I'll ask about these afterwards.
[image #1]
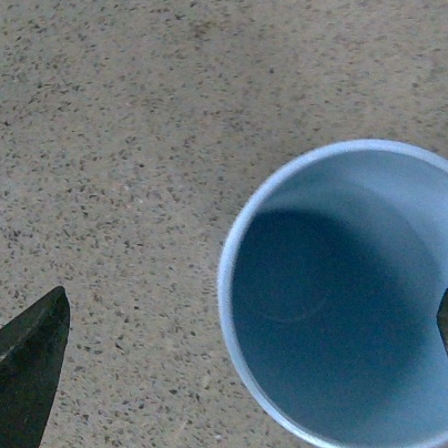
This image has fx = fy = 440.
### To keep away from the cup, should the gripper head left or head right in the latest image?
left

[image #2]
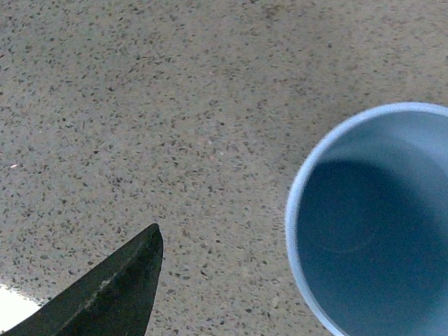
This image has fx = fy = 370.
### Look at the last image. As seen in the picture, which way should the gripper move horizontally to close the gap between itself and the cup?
right

